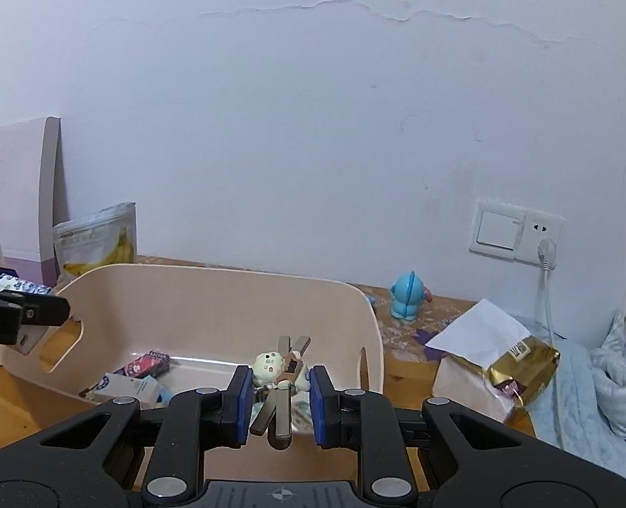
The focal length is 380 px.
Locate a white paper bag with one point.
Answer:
[473, 353]

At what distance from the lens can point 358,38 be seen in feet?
1.664

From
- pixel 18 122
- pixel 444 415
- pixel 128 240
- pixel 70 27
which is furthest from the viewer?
pixel 18 122

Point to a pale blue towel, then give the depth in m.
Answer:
[591, 389], 0.399 m

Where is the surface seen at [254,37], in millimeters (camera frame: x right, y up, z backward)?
(-85, 343, -527)

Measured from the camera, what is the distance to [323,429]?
3.64 inches

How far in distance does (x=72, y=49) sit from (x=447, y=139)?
2.311 feet

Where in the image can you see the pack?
(17, 285)

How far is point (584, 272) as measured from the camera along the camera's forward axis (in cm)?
56.7

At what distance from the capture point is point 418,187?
575 mm

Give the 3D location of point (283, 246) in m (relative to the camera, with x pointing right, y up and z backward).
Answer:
(-0.049, 0.013, -0.645)

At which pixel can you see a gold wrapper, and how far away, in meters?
[524, 364], 0.351 meters

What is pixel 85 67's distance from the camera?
1.872 feet

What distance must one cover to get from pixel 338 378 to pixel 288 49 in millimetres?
473

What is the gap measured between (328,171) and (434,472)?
0.546 metres

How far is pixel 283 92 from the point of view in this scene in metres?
0.554

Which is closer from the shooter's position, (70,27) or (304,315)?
(304,315)

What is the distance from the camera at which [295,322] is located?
1.292ft

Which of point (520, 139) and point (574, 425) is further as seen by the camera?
point (520, 139)

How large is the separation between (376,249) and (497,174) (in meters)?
0.236

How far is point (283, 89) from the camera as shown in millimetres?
552

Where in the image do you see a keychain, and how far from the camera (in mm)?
(285, 379), 136 mm

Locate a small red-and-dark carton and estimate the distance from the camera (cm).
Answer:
(147, 365), 36.6 cm
